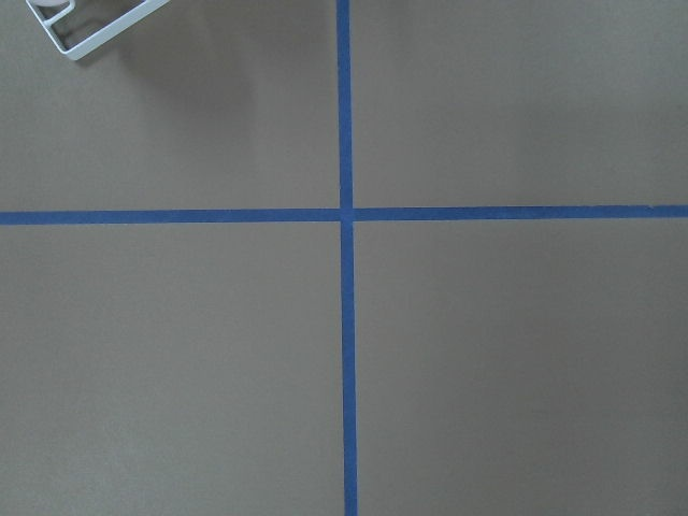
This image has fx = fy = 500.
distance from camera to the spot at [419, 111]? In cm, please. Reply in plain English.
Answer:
From where the picture was taken, the spot at [419, 111] is about 38.2 cm away.
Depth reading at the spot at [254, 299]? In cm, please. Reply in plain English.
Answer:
The range from the camera to the spot at [254, 299] is 39.1 cm.
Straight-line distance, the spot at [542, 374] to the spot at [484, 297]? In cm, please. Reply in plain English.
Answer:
The straight-line distance between the spot at [542, 374] and the spot at [484, 297] is 7.7 cm.
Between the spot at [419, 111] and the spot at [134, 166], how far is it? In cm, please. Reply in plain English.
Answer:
The Euclidean distance from the spot at [134, 166] to the spot at [419, 111] measures 22.4 cm.
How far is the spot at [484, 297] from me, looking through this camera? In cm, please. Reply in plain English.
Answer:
From the look of it, the spot at [484, 297] is 39.2 cm from the camera.
